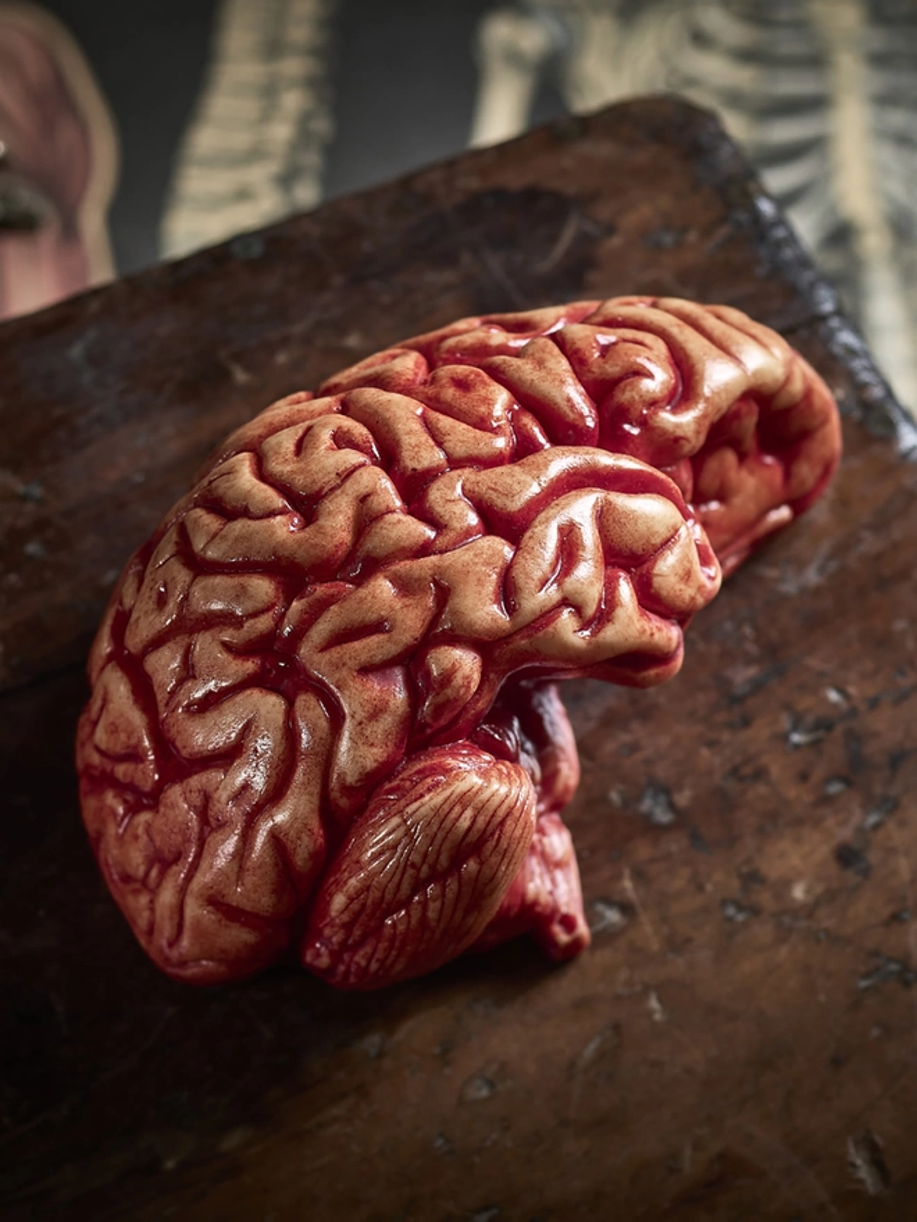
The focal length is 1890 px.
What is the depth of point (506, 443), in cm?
34.5
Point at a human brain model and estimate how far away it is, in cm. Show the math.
Pixel: (423, 631)
Endpoints: (134, 925), (739, 314)
Span in the image = √((739 − 134)² + (925 − 314)²) = 860 px
Actual span ≈ 15.5 cm
Distance = focal length × actual span ÷ span in the image = 1890 × 15.5 ÷ 860 = 34.1 cm
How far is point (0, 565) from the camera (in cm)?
42.1
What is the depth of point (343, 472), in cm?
34.2
